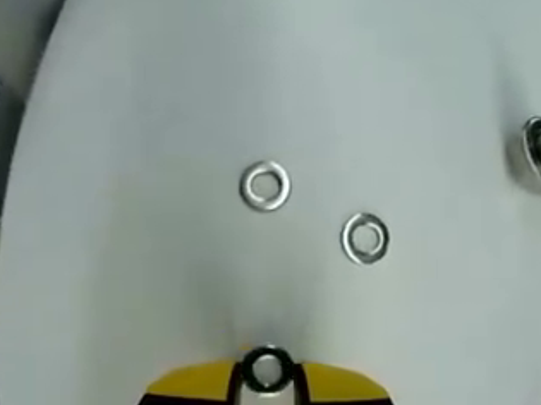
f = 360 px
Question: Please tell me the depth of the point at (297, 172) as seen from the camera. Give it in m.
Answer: Estimated at 0.139m.

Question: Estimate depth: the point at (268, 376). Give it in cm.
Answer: Close to 11.8cm.

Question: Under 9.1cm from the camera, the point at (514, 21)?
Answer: nope

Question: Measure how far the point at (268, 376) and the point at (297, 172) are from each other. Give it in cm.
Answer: About 7.6cm, straight-line.

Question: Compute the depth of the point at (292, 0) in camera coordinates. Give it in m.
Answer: 0.163m, roughly.

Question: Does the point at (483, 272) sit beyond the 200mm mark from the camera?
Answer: nope

